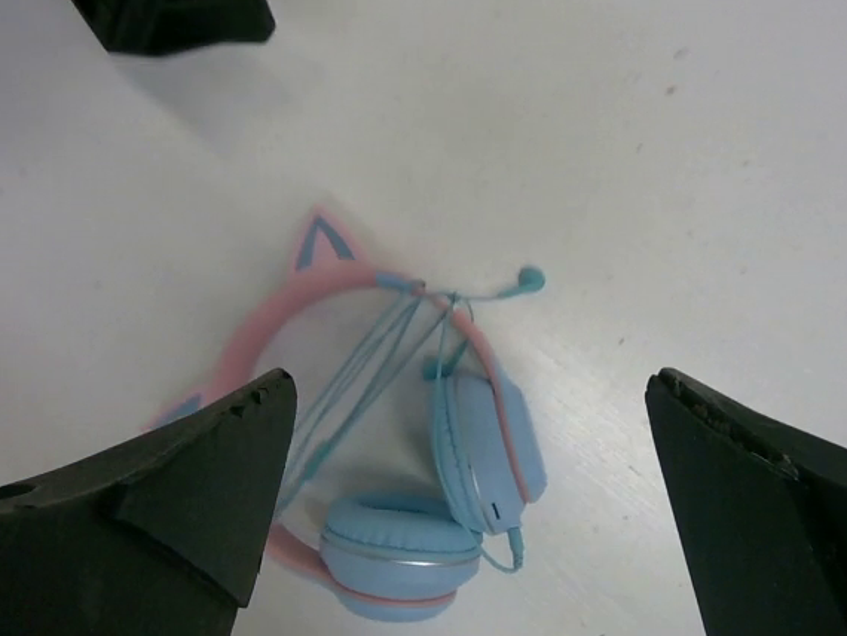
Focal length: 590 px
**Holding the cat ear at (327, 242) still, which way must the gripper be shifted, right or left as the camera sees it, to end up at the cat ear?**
left

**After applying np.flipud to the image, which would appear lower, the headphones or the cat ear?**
the cat ear

